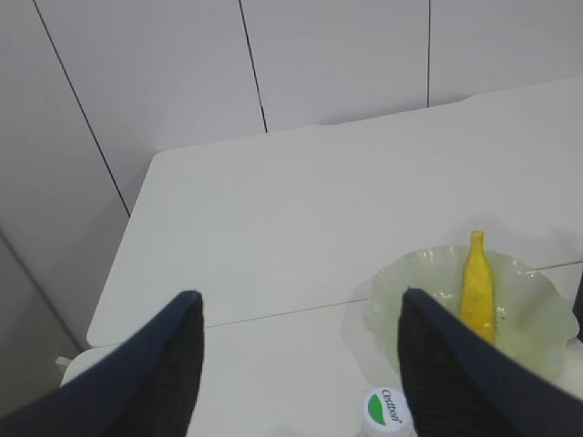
Operator: Say how far the tool tip is from the bottle cap. No need to be exact.
Robot: 200 millimeters
